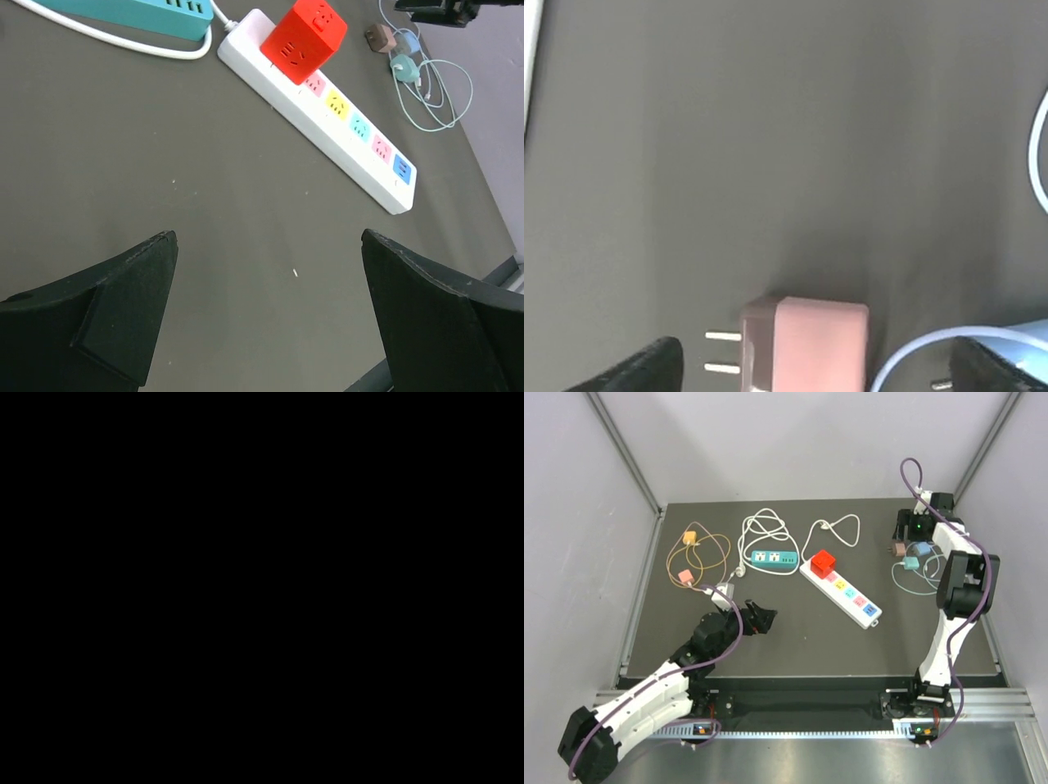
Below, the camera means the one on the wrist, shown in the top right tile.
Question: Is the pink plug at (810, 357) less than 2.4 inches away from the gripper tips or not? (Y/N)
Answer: Y.

